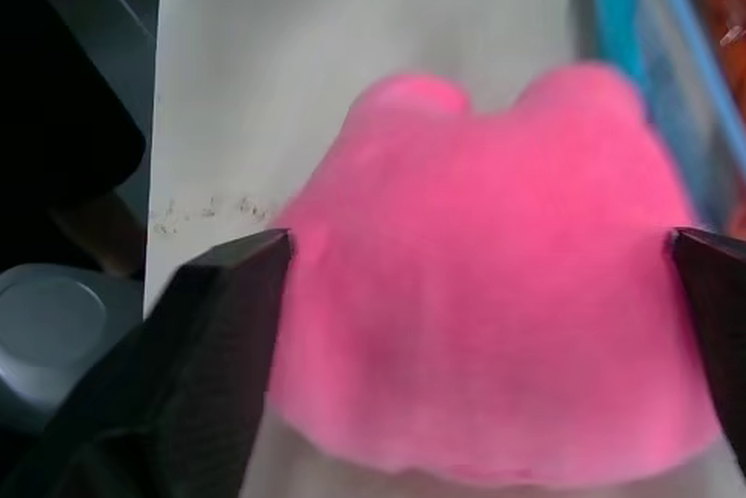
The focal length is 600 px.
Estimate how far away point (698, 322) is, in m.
0.09
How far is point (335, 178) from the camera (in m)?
0.11
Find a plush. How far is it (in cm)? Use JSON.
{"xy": [486, 326], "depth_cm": 9.3}
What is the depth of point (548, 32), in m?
0.21
